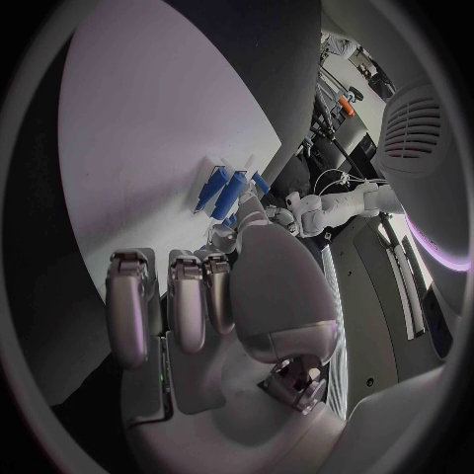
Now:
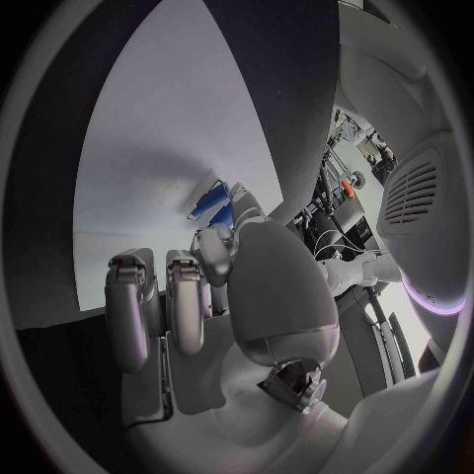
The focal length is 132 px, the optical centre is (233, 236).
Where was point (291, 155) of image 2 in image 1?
[283, 99]
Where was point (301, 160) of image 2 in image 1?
[294, 99]
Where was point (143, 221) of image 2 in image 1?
[154, 237]
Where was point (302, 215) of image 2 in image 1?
[303, 144]
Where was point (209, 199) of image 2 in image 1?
[210, 189]
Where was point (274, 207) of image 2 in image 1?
[273, 154]
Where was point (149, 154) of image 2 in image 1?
[138, 185]
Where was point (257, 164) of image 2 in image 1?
[249, 126]
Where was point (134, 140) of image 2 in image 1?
[119, 185]
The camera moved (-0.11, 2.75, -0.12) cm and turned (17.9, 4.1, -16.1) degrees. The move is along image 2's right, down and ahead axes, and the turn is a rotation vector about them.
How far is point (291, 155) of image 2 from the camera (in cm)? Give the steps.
Match in image 1: (283, 99)
Lens distortion: too large to triangulate
Depth by eye ≈ 21.0 cm
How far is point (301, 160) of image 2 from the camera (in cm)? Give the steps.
Match in image 1: (294, 99)
Lens distortion: too large to triangulate
Depth by eye ≈ 24.5 cm
